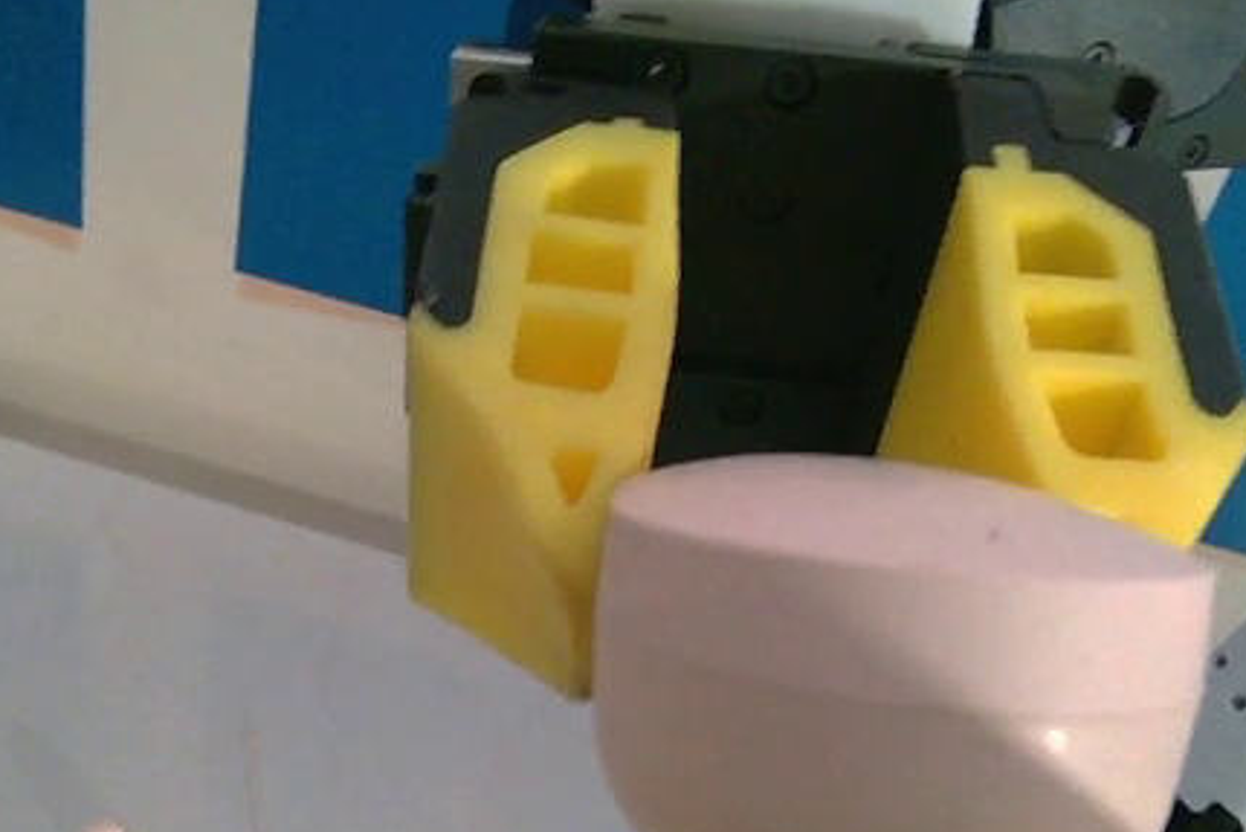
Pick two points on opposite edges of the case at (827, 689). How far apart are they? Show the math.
Real size: about 4.1 cm
Opposite edges: (595, 649), (1186, 753)
Apparent size = sqrt((1186 - 595)^2 + (753 - 649)^2) = 600 px
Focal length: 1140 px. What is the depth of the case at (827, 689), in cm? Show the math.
Depth = focal length * real size / apparent size = 1140 * 4.1 / 600 = 7.8 cm
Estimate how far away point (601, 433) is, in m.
0.104
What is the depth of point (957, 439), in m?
0.118
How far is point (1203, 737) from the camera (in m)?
0.383
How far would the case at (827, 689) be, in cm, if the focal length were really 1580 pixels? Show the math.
Depth = focal length * real size / apparent size = 1580 * 4.1 / 600 = 10.8 cm
